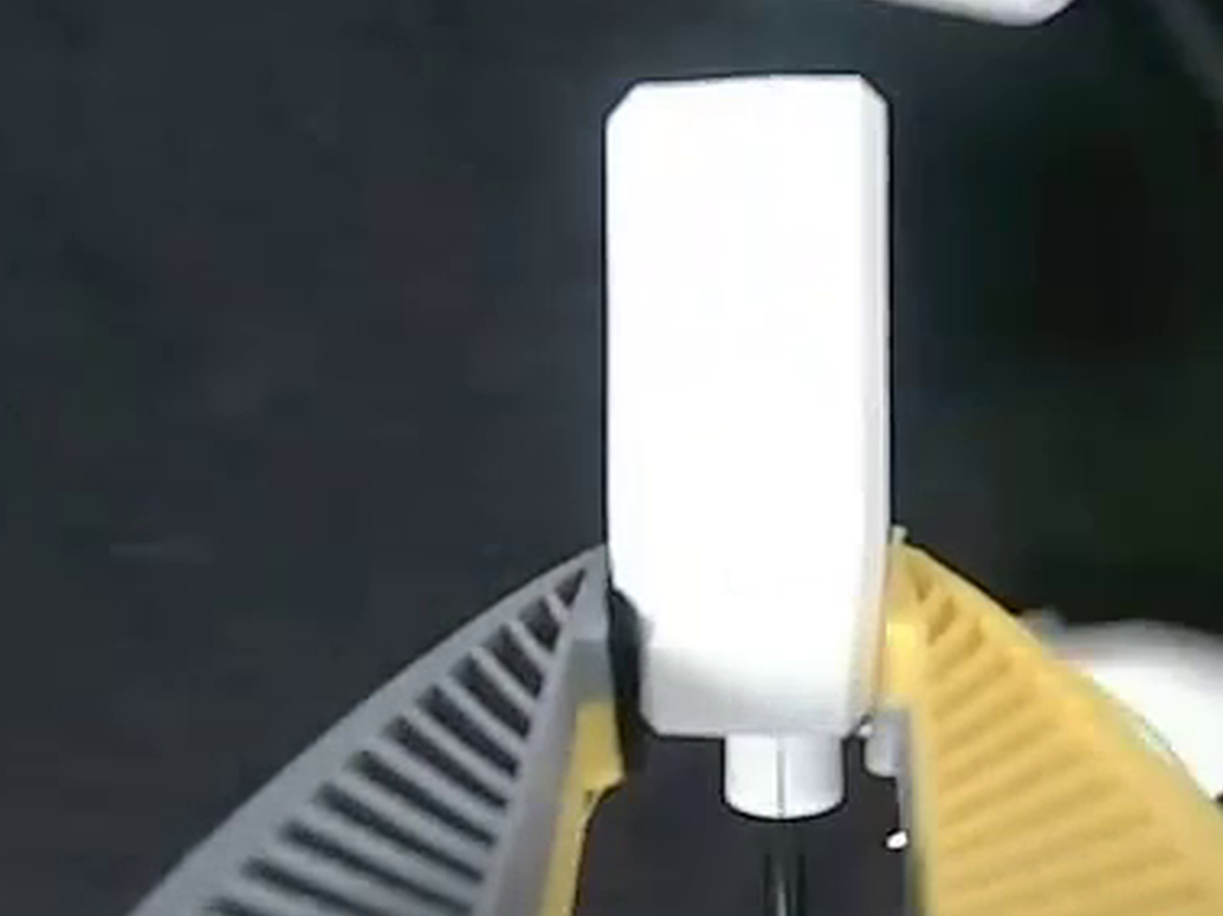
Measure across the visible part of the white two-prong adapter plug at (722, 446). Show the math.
Actual size ≈ 2.3 cm
Endpoints: (606, 446), (888, 446)
Apparent size = 888 - 606 = 282 px
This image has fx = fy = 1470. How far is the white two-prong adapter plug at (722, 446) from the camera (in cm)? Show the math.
Depth = focal length * actual size / apparent size = 1470 * 2.3 / 282 = 12.0 cm
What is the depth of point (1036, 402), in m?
0.147
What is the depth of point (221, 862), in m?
0.088
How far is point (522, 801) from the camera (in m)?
0.096
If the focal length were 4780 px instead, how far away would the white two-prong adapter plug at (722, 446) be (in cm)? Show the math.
Depth = focal length * actual size / apparent size = 4780 * 2.3 / 282 = 39.0 cm
